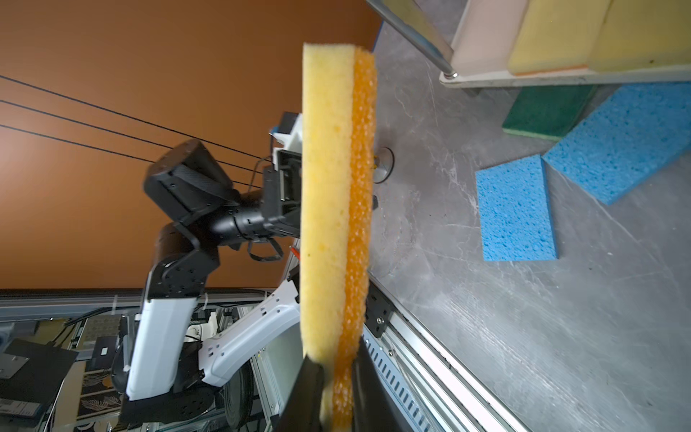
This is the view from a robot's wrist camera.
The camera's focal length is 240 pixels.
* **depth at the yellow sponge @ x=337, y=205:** 69 millimetres
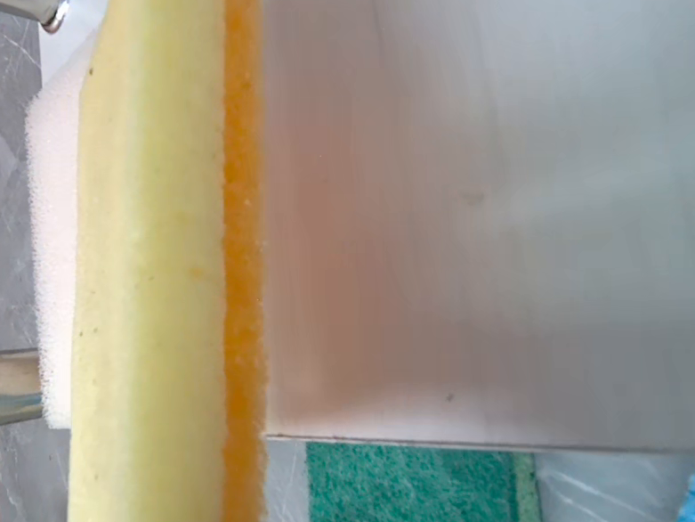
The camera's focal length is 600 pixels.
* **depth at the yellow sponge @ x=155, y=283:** 77 millimetres
